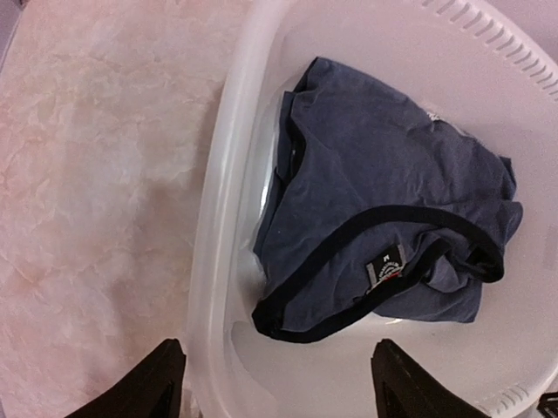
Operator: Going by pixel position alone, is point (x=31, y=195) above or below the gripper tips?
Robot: Above
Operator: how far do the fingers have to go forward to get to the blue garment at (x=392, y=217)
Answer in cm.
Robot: About 16.1 cm
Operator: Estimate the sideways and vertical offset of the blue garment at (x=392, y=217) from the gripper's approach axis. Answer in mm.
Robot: Right 102 mm and down 29 mm
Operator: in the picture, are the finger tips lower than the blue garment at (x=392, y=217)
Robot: Yes
